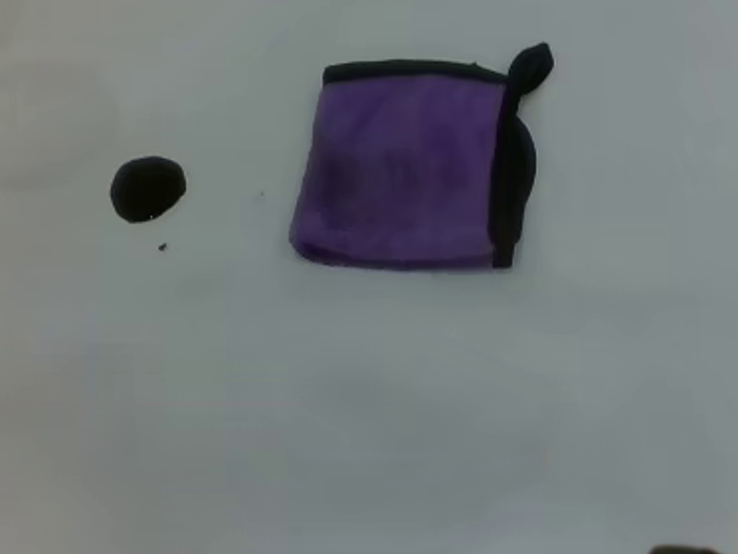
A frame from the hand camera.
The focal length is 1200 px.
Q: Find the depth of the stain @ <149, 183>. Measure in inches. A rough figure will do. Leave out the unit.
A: 24
